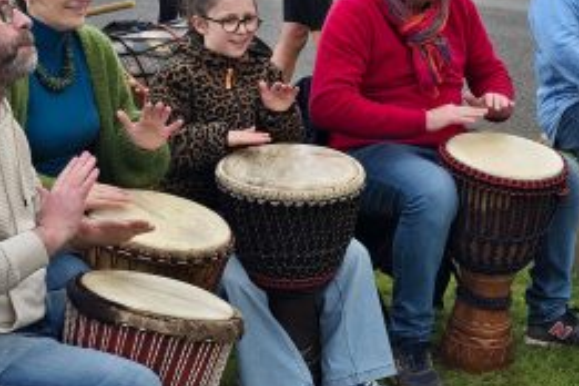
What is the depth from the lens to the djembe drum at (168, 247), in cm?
406.2
